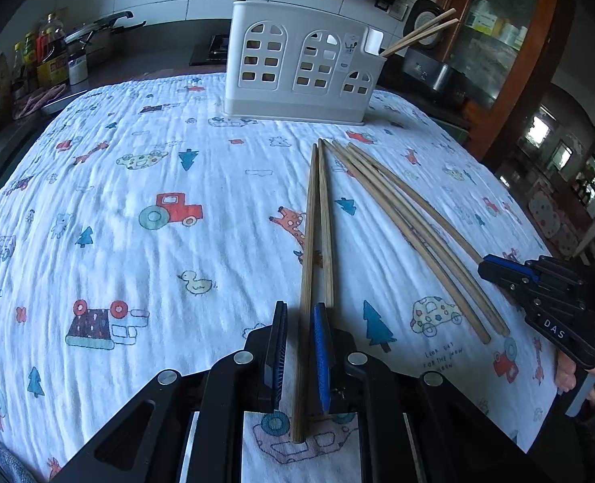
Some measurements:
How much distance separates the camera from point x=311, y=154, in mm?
226 mm
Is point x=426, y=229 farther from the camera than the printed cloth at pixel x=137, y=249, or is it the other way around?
point x=426, y=229
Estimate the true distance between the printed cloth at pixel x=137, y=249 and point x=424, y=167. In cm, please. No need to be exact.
31 cm
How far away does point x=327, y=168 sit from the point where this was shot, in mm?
218 mm
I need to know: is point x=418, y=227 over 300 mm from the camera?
nope
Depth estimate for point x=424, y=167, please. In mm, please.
274 mm
